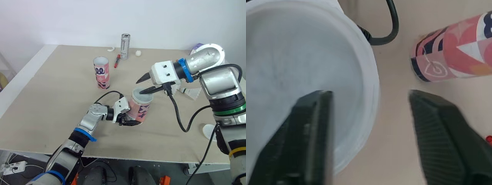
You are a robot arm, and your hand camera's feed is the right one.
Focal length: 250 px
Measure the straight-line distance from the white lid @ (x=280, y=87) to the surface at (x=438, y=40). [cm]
Approximately 23.0 cm.
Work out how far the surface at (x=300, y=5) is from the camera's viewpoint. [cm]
Approximately 9.2 cm.
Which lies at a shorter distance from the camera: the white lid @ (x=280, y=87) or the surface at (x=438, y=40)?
The white lid @ (x=280, y=87).
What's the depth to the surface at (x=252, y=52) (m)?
Approximately 0.097 m.
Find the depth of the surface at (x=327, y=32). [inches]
Approximately 3.9 in.
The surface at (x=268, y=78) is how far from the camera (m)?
Approximately 0.105 m.
